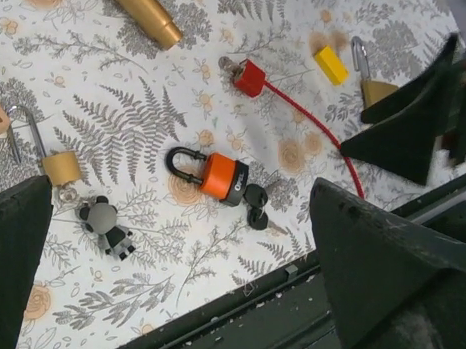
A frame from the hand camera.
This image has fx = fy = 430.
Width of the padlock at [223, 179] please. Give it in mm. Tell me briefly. Probably around 38 millimeters.
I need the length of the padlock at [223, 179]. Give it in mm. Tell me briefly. 85 millimeters end to end.
